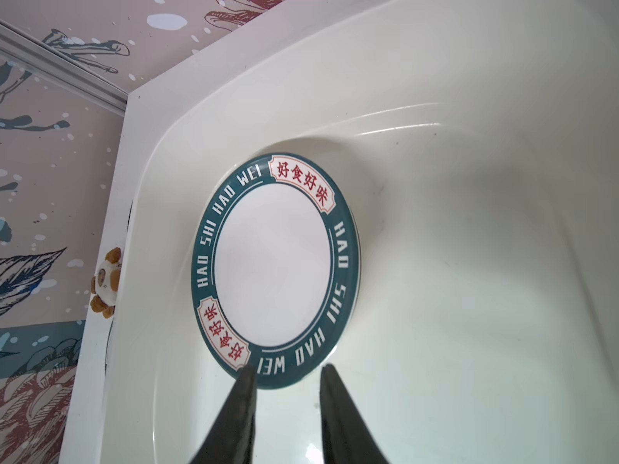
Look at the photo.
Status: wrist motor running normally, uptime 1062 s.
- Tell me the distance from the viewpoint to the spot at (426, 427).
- 17.1 cm
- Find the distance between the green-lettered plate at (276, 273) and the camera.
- 22.3 cm
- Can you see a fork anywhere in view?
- No, there is no fork in view.
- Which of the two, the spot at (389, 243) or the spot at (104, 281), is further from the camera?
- the spot at (104, 281)
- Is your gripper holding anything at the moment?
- No, the gripper's jaws are open and don't appear to be holding anything.
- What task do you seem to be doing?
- Possibly picking up a plate from a basin.
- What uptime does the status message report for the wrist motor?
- The reported uptime is 1062 s.
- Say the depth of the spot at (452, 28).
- 14.5 cm
